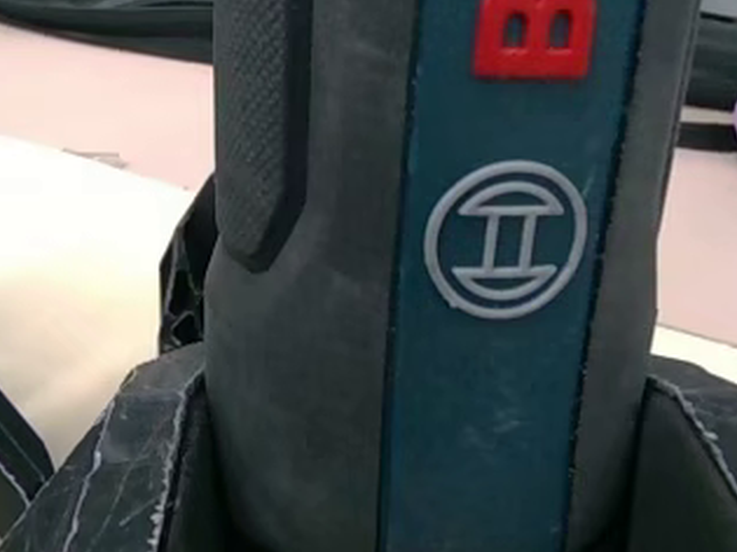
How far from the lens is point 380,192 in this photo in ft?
0.211

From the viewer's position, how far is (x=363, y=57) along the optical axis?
0.062m

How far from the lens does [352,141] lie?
0.064 m

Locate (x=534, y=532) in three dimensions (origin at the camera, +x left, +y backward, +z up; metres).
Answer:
(-0.013, -0.075, -0.021)

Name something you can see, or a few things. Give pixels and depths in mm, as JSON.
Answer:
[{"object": "screwdriver", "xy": [462, 176], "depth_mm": 64}]

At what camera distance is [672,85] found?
0.066 metres

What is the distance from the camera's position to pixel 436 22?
0.061 metres

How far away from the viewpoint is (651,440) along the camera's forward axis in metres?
0.078

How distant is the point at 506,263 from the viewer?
0.217 feet

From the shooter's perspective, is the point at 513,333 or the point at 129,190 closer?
the point at 513,333

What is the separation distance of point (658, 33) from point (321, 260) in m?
0.028

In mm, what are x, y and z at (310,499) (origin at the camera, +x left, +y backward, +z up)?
(5, -74, -18)

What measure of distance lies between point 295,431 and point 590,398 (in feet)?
0.076

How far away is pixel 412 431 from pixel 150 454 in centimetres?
2.0

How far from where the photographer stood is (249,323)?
0.072 m
